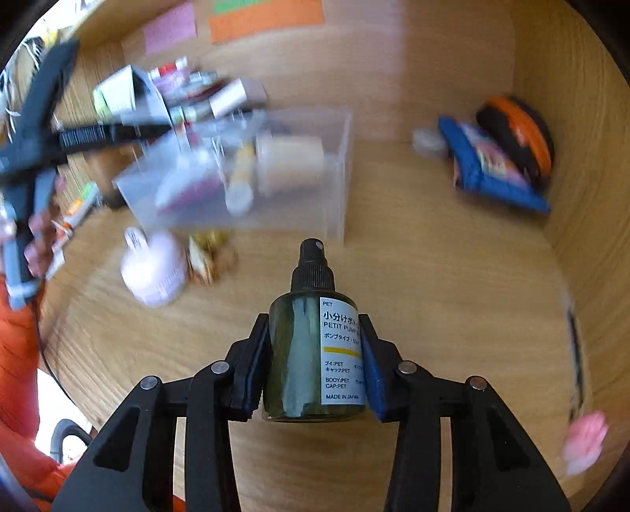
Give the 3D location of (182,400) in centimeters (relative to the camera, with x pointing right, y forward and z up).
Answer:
(-4.1, 6.1, -4.4)

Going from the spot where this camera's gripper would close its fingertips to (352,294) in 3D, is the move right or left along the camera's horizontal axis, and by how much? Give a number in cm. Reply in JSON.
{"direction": "right", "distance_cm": 2.9}

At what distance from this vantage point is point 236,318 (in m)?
0.166

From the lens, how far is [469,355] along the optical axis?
0.131m

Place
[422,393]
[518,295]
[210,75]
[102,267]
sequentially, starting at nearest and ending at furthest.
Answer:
1. [422,393]
2. [518,295]
3. [102,267]
4. [210,75]

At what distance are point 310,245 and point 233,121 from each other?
263mm

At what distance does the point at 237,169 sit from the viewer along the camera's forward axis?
17.0cm

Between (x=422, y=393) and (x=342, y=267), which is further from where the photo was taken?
(x=342, y=267)

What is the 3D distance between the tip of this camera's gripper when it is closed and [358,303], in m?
0.051

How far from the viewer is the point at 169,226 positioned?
0.801 feet

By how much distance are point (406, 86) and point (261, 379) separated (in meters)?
0.420

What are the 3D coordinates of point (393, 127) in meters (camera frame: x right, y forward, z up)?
(0.139, 0.349, 0.231)

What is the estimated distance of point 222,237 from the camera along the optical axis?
0.215 m

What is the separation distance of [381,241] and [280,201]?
0.303 ft

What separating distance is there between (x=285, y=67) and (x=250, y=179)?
0.295m

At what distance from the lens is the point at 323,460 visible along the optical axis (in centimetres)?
10.1

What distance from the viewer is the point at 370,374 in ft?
0.258

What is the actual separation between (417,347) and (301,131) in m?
0.277

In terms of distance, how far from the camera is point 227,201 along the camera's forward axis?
0.200 metres

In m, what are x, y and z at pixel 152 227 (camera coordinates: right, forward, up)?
(-0.196, 0.252, 0.045)

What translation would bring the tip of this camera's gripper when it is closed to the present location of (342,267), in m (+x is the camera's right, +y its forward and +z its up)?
(0.023, 0.061, 0.034)

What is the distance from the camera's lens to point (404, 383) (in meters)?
0.068

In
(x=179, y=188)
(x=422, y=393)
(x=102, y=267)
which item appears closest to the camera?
(x=422, y=393)

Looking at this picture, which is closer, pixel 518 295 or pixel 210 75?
pixel 518 295

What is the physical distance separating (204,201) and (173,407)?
18.6 cm

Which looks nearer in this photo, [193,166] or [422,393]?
[422,393]

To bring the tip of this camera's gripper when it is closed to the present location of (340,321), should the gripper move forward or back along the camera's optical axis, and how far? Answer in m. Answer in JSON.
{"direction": "back", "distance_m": 0.039}
